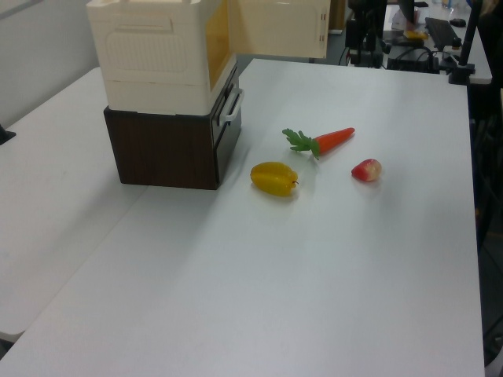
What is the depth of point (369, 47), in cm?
115.6
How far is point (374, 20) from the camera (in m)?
1.085
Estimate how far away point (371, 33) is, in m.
1.136
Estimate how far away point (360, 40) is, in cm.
106.3
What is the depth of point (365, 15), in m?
1.052
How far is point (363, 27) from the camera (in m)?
1.064
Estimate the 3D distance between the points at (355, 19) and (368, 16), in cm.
4.1
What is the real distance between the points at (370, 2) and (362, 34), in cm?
6.8
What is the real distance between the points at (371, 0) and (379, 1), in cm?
2.3
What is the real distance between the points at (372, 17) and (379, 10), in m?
0.055
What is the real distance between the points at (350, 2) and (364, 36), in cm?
7.9
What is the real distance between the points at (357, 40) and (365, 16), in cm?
5.9
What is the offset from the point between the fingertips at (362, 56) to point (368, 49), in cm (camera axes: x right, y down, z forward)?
2.2, -2.3, 2.9
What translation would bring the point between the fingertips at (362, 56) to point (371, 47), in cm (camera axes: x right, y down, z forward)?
2.6, -2.7, 2.3
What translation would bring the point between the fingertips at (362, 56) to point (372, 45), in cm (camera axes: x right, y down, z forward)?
2.7, -3.1, 1.8
